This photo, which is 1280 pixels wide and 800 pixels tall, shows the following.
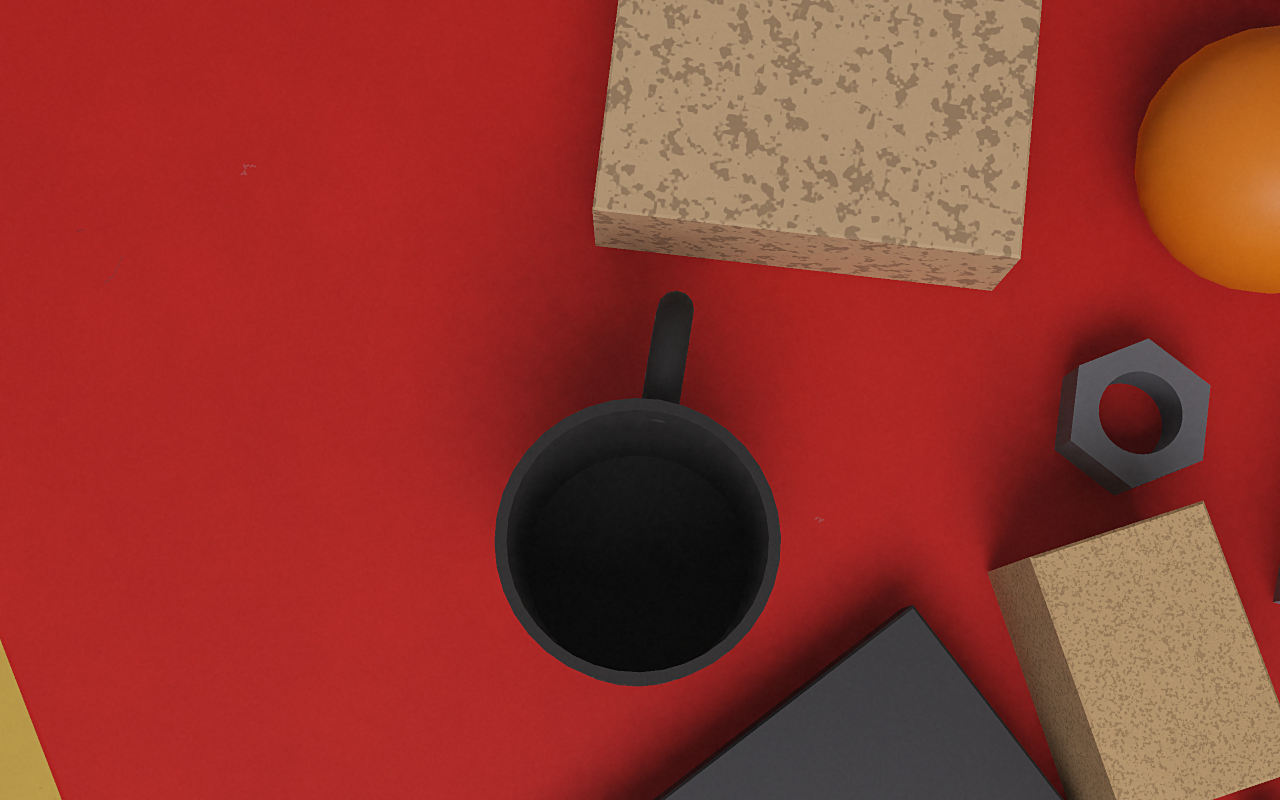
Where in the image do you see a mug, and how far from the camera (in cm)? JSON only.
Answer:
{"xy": [639, 530], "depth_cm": 52.9}

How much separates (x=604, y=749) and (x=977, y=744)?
0.352 feet

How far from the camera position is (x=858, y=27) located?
1.687 ft

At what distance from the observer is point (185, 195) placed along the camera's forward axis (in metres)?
0.549

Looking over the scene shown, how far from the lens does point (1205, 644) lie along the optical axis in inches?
18.46

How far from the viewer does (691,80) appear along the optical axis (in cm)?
51.1

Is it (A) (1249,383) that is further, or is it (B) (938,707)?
(A) (1249,383)

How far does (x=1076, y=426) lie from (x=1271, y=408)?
0.068m

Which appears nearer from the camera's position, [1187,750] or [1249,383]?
[1187,750]

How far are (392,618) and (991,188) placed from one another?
0.214 metres

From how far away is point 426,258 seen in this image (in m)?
0.546

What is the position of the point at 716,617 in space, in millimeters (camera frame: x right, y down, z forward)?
(22, 64, 525)

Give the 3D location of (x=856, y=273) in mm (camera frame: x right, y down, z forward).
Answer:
(66, -38, 543)

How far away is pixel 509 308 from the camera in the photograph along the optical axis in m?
0.544

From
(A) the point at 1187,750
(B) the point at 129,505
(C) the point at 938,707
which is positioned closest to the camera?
(A) the point at 1187,750

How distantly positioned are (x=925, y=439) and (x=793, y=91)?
11.2 centimetres

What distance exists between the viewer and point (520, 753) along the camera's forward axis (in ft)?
1.713

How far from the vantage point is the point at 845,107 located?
1.674ft
